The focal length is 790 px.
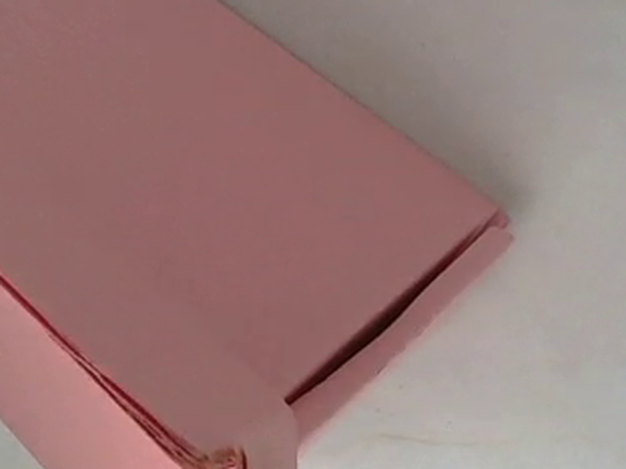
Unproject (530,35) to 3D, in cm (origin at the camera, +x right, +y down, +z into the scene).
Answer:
(5.1, -4.7, 19.0)

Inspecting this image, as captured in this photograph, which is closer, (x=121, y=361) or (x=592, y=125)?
(x=121, y=361)

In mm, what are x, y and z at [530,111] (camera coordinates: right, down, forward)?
(51, -29, 191)

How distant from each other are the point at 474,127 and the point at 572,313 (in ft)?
0.165

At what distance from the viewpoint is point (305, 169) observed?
172 mm

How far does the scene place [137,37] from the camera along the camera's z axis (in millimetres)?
184

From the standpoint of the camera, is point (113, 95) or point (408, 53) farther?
point (408, 53)

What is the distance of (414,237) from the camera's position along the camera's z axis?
17.2 centimetres

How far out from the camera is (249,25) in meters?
0.216

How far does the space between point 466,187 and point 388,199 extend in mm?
28

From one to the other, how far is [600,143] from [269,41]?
0.088 meters

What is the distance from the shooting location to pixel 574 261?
19.1cm

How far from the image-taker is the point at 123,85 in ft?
0.537

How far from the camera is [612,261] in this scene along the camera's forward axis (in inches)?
7.38

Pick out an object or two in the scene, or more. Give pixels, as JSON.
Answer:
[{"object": "paper box", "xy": [65, 139]}]

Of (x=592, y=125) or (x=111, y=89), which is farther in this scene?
(x=592, y=125)

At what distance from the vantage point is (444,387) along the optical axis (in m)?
0.207

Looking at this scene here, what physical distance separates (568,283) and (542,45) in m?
0.056
